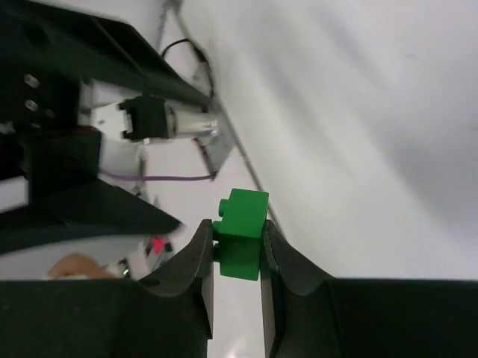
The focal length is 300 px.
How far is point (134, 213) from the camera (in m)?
0.187
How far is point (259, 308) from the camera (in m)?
0.526
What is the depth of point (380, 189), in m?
0.303
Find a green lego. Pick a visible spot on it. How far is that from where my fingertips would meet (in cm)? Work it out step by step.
Where the fingertips would meet: pixel (238, 225), depth ≈ 14.9 cm
Green lego: pixel (237, 233), depth ≈ 12.8 cm
Ahead = object depth − fingertip depth = 12.8 − 14.9 = -2.1 cm
Right of the fingertips ≈ 0.0 cm
Down from the fingertips ≈ 0.0 cm
Straight-line distance = √(ahead² + right² + down²) = √((-2.1)² + 0.0² + 0.0²) = 2.1 cm
